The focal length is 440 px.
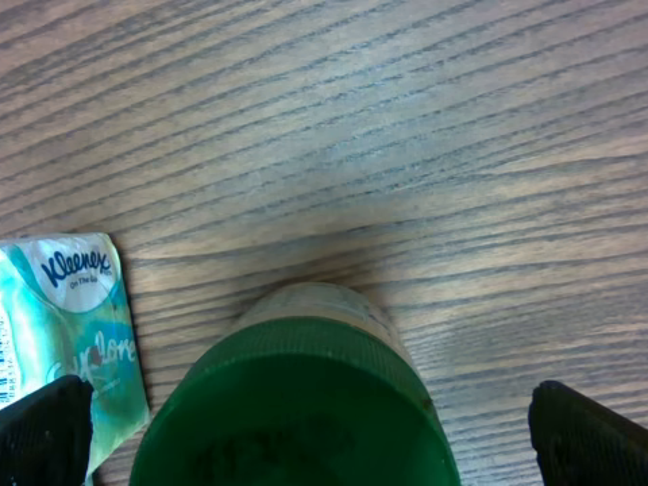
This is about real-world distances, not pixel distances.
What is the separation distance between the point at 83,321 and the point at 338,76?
12.2 cm

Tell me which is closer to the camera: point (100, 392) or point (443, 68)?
point (100, 392)

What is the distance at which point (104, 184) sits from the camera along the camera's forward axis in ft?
0.547

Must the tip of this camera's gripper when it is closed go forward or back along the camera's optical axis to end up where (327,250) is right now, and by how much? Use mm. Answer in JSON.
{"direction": "forward", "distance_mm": 71}

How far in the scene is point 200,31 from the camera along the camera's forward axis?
163mm

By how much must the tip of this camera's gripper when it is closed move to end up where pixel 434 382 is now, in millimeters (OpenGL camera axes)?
(43, -19, -72)

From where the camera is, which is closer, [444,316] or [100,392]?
[100,392]

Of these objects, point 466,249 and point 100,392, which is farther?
point 466,249

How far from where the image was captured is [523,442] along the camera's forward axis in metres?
0.168

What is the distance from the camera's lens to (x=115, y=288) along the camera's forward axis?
0.514 ft

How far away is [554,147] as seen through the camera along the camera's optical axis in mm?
161

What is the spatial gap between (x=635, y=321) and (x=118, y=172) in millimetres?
204

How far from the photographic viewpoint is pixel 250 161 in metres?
0.165

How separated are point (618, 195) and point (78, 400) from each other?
182 millimetres

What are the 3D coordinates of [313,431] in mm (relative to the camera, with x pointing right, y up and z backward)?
(-2, -33, -77)

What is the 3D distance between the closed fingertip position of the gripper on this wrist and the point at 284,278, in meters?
0.076

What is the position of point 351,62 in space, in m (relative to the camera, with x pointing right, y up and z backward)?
(0.010, 0.067, -0.162)

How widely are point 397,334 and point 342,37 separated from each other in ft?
0.362

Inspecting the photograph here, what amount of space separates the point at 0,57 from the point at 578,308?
240 millimetres

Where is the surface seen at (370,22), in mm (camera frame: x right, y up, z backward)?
(17, 82, -161)

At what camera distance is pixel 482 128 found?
0.162 m

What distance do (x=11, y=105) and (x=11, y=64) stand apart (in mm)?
16

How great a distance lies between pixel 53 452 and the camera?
0.081 m

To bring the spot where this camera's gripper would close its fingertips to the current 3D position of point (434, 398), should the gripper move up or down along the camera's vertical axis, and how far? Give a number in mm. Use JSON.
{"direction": "down", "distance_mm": 25}

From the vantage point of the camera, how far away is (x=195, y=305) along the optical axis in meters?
0.168
